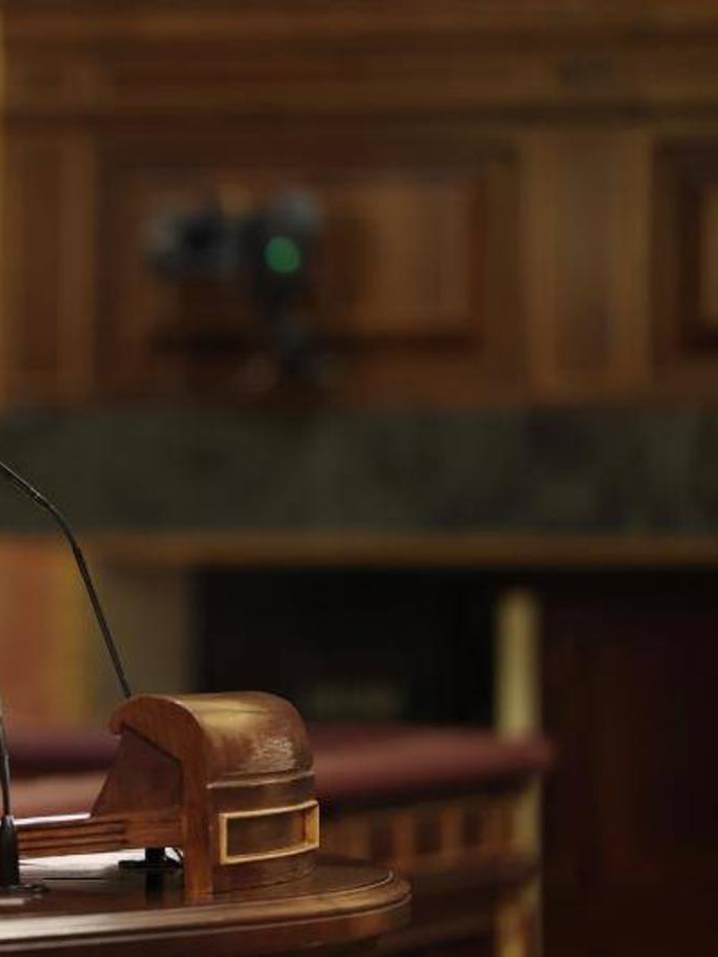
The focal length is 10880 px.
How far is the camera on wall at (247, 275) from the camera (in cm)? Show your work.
Opposite edges: (287, 190), (287, 387)
Real size ~ 32.1 cm
Size in the image = 387 - 190 = 197 px
Depth = focal length * real size / size in the image = 10880 * 32.1 / 197 = 1772.8 cm
